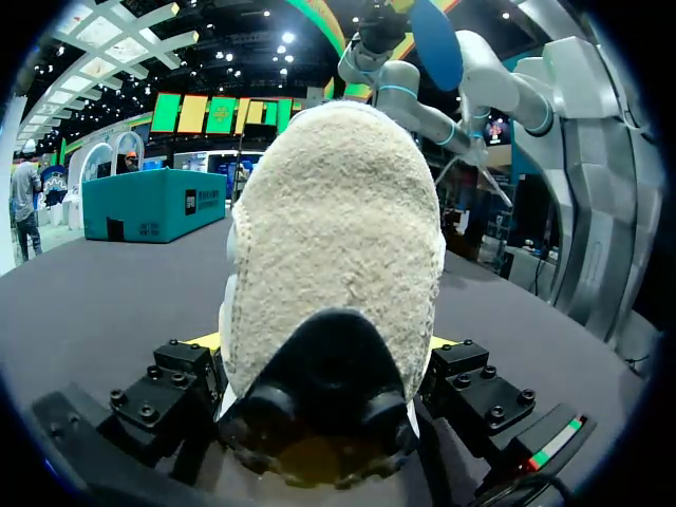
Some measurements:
- Which one is less deep in the scene, the spot at pixel (488, 94) or the spot at pixel (156, 160)? Tell me briefly.
- Looks like the spot at pixel (488, 94).
- Guess how far the spot at pixel (245, 74) is from the lens. Tell me briefly.
- Estimated at 3.99 metres.
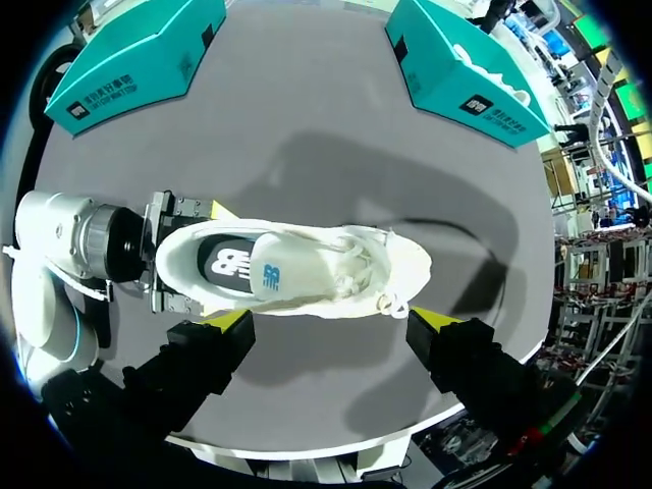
- Which one is less deep in the scene, the spot at pixel (328, 210) or the spot at pixel (503, 159)? Tell me briefly.
- Looks like the spot at pixel (328, 210).
- Guess how far the spot at pixel (325, 80) is from the lens. Tell me briefly.
- Estimated at 0.29 metres.
